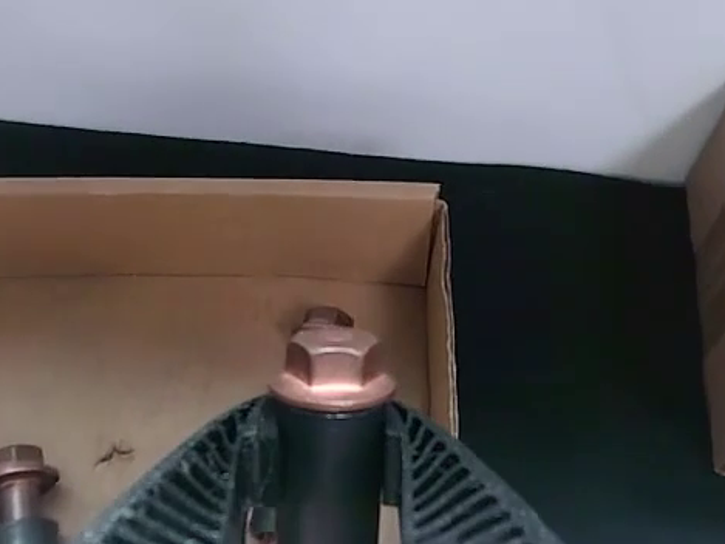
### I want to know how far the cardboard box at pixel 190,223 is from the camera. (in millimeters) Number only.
229

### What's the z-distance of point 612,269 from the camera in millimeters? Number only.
253

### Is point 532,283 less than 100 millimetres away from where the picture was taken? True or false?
False

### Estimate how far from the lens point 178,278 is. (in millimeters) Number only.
249

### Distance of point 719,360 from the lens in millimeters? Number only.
225

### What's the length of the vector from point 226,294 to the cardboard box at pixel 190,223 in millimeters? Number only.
30

